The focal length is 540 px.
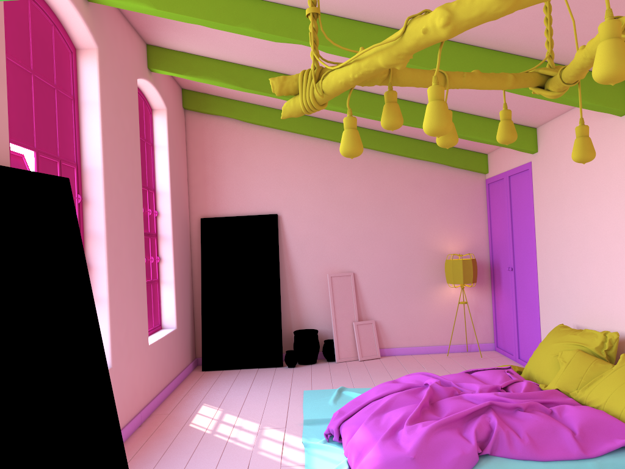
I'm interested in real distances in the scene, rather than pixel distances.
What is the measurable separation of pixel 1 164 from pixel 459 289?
6.50 metres

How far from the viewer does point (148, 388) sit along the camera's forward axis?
225 inches

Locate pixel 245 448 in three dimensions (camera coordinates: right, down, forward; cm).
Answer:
(-57, 176, 458)

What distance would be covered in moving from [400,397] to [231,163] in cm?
484

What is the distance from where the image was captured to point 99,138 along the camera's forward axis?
478 centimetres

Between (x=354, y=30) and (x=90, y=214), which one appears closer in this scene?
(x=354, y=30)

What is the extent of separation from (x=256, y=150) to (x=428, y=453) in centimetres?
560

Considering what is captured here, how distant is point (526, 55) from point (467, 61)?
1.60 ft

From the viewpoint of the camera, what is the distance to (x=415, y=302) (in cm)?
813

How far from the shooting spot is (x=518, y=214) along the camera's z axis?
7014 millimetres

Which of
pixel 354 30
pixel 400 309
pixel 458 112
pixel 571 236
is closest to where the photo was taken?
pixel 354 30

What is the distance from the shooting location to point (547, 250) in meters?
6.16

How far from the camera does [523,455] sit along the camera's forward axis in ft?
11.7

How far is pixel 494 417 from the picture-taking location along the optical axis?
147 inches

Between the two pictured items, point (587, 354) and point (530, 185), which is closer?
point (587, 354)

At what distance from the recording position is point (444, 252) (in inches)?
321

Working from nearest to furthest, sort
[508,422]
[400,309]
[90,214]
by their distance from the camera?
[508,422] → [90,214] → [400,309]

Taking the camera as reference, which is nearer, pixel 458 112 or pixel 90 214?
pixel 90 214

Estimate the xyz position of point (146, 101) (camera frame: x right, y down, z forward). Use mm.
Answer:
(-2108, -1768, 6885)

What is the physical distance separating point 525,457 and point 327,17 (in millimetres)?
3631

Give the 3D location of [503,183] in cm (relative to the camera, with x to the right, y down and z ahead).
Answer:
(264, -79, 748)

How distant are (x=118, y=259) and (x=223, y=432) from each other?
187 centimetres

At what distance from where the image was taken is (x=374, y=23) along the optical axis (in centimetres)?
446
